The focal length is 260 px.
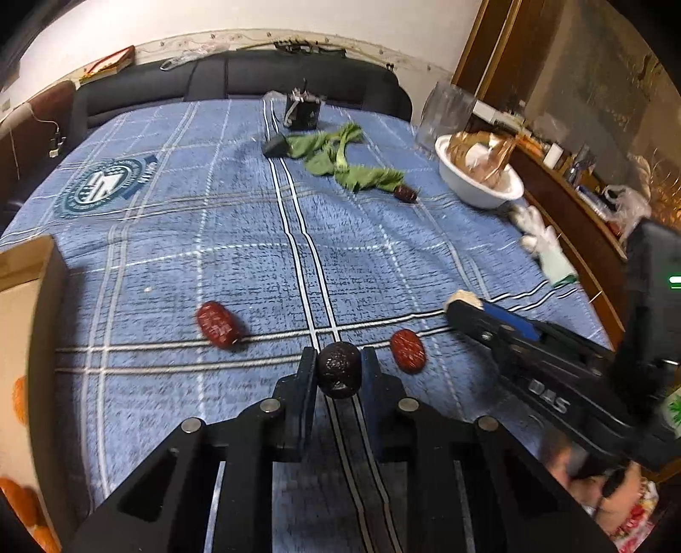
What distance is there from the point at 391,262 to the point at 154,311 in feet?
0.614

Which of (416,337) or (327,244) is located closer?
(416,337)

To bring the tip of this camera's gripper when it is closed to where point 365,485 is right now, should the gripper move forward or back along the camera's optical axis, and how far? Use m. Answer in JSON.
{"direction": "back", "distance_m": 0.020}

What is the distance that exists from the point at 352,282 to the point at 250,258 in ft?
0.254

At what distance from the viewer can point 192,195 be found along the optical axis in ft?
0.716

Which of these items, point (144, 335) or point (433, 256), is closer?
point (144, 335)

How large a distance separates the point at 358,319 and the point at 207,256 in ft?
0.393

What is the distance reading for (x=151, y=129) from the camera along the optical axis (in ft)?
1.006

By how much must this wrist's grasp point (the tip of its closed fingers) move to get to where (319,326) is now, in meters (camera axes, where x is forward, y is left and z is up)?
(0.037, 0.012, 0.009)

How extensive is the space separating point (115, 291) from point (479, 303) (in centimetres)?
27.2

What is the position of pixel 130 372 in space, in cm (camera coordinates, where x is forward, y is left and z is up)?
(11.4, 12.6, -5.2)

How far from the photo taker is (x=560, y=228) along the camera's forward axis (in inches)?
20.33

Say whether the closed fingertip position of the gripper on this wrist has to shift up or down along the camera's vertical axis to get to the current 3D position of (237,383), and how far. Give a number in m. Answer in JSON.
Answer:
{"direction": "down", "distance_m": 0.020}

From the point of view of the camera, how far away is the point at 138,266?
15.7cm

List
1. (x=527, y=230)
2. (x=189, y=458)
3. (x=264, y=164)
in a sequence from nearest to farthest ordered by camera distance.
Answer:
(x=189, y=458), (x=264, y=164), (x=527, y=230)

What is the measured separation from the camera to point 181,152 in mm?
268

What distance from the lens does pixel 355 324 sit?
0.573 ft

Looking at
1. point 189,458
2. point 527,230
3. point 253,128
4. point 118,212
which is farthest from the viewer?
point 253,128

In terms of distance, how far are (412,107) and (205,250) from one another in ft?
4.546

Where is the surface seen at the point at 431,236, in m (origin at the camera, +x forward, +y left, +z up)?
(0.248, -0.093, 0.050)

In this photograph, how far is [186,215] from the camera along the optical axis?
201mm

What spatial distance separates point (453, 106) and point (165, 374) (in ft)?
1.750

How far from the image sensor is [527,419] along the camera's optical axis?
150mm

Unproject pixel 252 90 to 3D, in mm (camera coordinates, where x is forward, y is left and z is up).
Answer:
(870, 382, 865)

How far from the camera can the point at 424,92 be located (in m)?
1.154

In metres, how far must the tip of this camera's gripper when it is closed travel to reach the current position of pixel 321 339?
0.034

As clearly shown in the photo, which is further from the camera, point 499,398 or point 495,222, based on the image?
point 495,222
